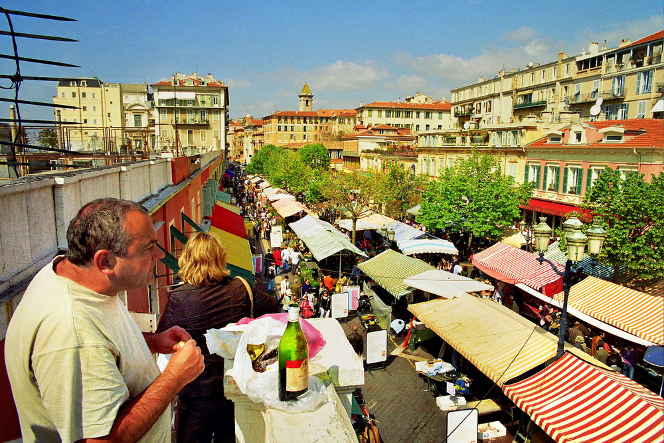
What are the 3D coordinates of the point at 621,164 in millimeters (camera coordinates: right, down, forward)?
(15240, -3009, 23641)

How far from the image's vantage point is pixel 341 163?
7519cm

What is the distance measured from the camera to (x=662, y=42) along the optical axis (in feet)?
119

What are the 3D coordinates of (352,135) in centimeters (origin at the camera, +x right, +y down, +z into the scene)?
(325, -1329, 6962)

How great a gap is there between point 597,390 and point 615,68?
145 ft

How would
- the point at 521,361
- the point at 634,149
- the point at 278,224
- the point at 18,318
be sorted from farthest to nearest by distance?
the point at 278,224 → the point at 634,149 → the point at 521,361 → the point at 18,318

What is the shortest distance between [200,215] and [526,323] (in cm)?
1254

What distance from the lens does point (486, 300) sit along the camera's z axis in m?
11.1

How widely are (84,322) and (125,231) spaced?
36 cm

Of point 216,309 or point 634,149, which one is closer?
point 216,309

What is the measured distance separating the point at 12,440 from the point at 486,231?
828 inches

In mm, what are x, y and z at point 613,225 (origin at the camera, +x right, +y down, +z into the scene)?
(8836, 125, 14062)

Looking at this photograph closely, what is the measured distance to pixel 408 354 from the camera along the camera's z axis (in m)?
12.1

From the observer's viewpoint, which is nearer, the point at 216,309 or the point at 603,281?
the point at 216,309

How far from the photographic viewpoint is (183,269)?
3.18m

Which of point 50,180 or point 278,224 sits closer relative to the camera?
point 50,180

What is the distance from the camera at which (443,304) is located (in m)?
11.3

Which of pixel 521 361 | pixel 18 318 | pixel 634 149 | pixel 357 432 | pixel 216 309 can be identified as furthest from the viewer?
pixel 634 149

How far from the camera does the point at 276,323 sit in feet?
8.36

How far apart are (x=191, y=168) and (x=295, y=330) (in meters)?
13.2

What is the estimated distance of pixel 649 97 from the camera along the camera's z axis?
3678cm

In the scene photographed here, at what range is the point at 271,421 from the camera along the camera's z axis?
2.04 meters

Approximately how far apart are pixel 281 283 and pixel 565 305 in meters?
9.40
